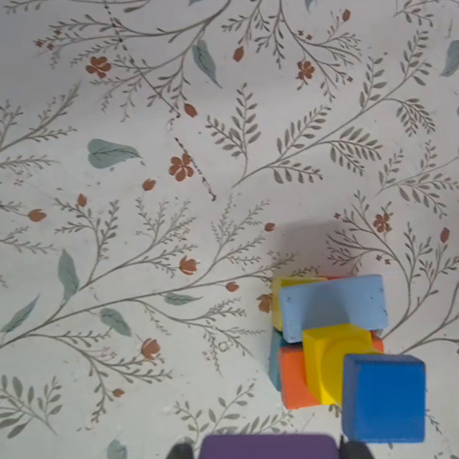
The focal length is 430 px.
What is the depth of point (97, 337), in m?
0.268
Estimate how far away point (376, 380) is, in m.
0.167
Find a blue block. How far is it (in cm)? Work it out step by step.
Pixel: (384, 378)
Edge pixels: (343, 398), (426, 399)
Size in the image = sqrt((426 - 343)**2 + (399 - 398)**2) = 83 px
Physical size ~ 3.2 cm
Depth = focal length * physical size / size in the image = 430 * 3.2 / 83 = 16.6 cm
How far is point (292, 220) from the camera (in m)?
0.294
